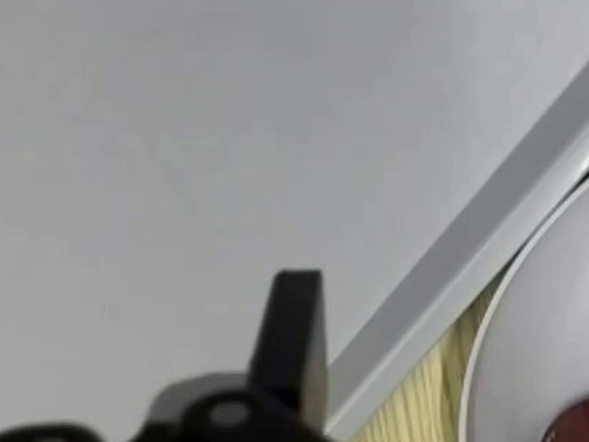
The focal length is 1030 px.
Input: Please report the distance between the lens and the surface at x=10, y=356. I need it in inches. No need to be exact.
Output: 15 inches
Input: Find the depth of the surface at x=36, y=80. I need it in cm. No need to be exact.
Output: 35 centimetres
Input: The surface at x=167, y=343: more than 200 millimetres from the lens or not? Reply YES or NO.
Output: YES
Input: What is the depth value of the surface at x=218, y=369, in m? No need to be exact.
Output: 0.39 metres
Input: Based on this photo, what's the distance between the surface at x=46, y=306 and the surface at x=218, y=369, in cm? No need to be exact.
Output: 7 centimetres
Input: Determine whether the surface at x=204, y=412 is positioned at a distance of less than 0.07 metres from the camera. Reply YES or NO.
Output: NO
